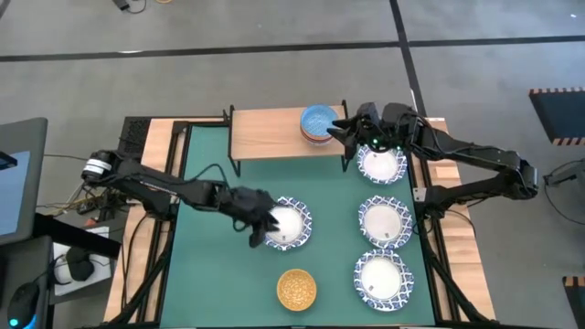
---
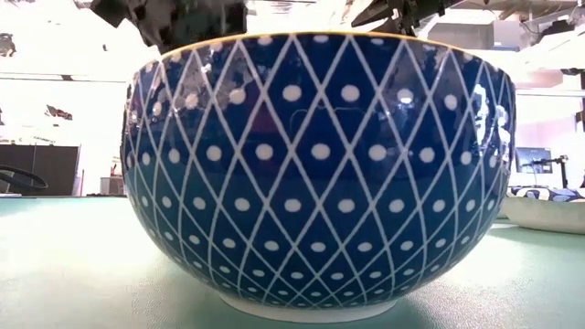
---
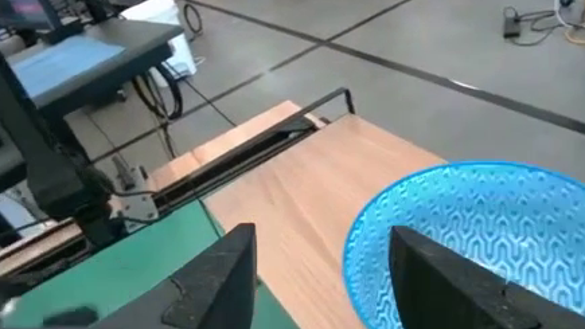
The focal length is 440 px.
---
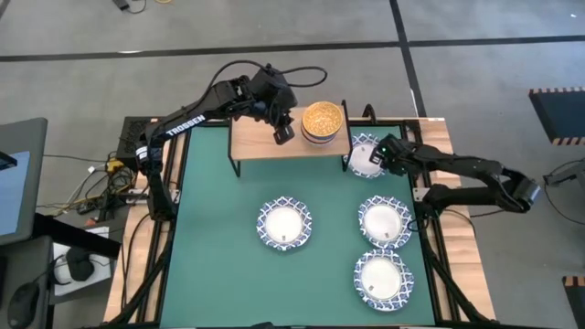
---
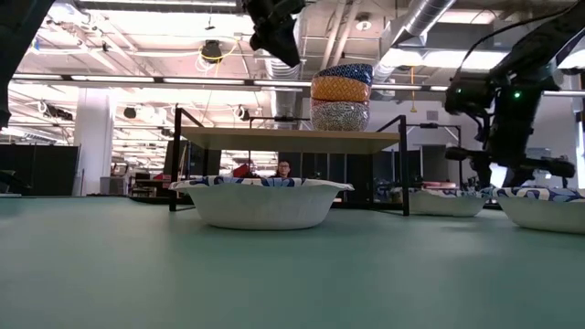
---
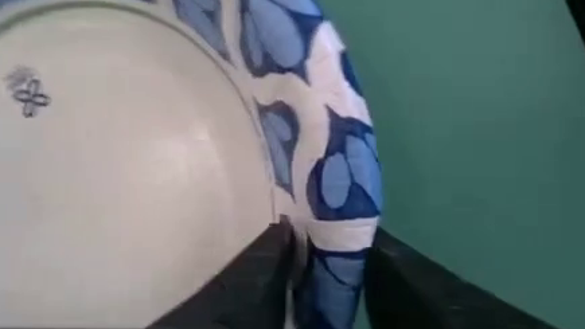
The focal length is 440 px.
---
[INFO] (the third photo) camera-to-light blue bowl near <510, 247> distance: 0.212 meters
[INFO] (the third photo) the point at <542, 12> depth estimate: 2.961 meters
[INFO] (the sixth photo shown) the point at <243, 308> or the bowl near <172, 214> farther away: The bowl near <172, 214>
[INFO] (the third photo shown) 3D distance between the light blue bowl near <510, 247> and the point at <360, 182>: 0.196 meters
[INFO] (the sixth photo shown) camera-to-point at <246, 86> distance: 0.114 meters
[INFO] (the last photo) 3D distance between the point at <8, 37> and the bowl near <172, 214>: 0.072 meters
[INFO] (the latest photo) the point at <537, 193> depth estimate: 0.150 meters
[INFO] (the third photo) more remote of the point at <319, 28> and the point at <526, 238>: The point at <319, 28>
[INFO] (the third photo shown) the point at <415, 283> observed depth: 0.088 meters
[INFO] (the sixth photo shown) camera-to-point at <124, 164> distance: 0.126 meters
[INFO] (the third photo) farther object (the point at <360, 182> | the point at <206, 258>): The point at <360, 182>
